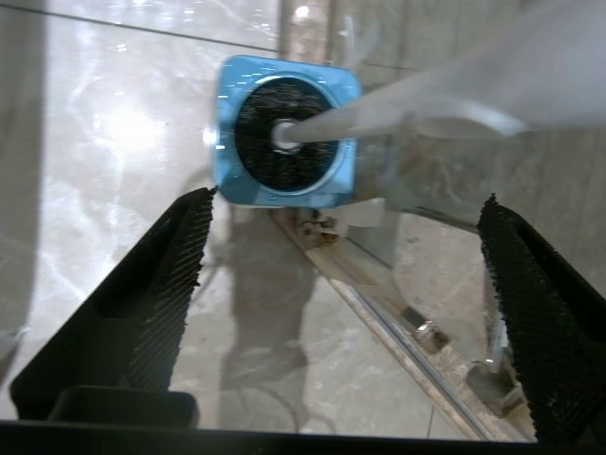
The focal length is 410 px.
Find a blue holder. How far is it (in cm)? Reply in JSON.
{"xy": [230, 170], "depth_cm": 27.3}
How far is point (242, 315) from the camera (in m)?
0.48
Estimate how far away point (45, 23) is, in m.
0.38
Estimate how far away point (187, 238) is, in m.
0.10
